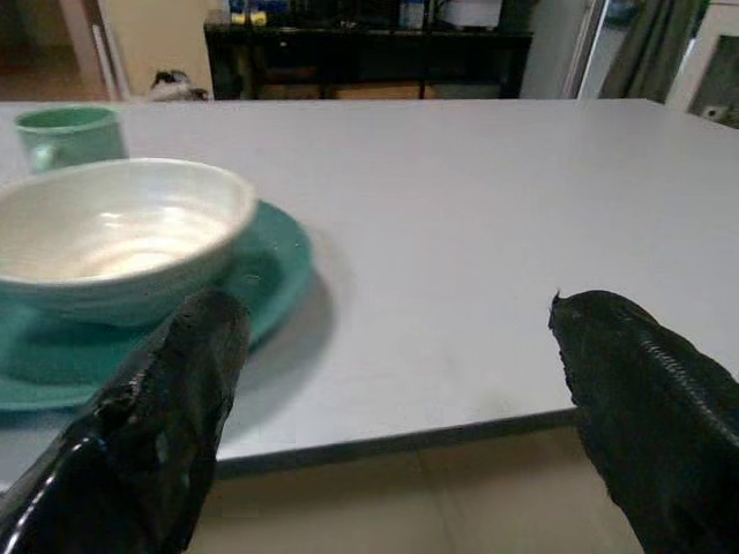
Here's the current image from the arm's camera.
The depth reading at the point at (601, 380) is 3.3 inches.
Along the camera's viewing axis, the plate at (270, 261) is 12.3 inches out.
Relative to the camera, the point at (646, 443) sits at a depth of 2.8 inches.
